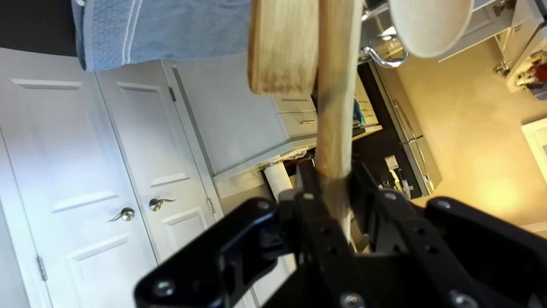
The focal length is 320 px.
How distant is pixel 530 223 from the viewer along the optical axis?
3.446 meters

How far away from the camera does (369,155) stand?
3.535m

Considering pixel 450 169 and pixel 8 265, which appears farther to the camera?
pixel 450 169

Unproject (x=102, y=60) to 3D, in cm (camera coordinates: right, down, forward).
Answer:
(-26.2, -14.2, 48.8)

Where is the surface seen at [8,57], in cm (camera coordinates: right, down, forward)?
(-122.9, -44.8, 149.1)

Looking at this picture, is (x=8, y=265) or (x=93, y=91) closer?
(x=8, y=265)

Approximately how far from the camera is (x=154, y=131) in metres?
1.950

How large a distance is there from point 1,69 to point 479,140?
13.593ft

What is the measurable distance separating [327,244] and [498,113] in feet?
13.635

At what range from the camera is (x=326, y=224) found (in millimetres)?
101

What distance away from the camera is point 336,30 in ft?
0.447

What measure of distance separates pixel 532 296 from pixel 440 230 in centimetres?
3.2

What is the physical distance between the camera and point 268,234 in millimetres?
118

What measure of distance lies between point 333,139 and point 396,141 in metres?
3.445

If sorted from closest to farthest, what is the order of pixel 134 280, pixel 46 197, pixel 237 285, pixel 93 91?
pixel 237 285 → pixel 46 197 → pixel 134 280 → pixel 93 91

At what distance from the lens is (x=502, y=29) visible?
1.861 meters

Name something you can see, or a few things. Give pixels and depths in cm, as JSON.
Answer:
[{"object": "flat wooden spatula blade", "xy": [282, 49], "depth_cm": 17.3}, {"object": "pale wooden handle", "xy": [336, 92], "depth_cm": 14.4}]

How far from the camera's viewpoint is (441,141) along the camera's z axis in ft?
12.396
